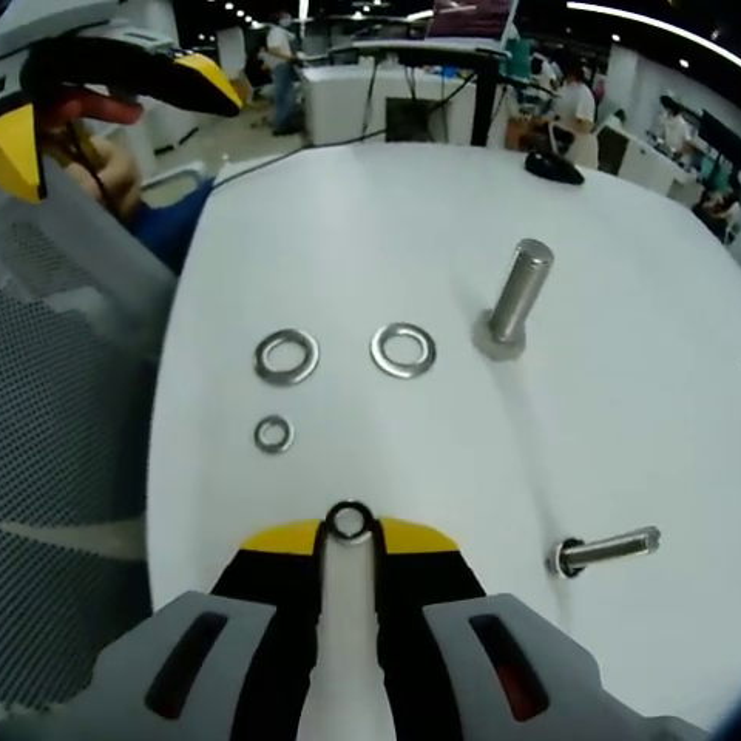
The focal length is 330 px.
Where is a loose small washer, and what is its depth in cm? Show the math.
Position in the image: (275, 434)
Opposite edges: (253, 435), (294, 435)
Size in pixels = 294 - 253 = 41 px
True size ~ 2.0 cm
Depth = focal length * true size / size in pixels = 330 * 2.0 / 41 = 16.1 cm
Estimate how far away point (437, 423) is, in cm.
15.0
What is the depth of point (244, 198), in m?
0.30
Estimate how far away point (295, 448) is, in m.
0.15
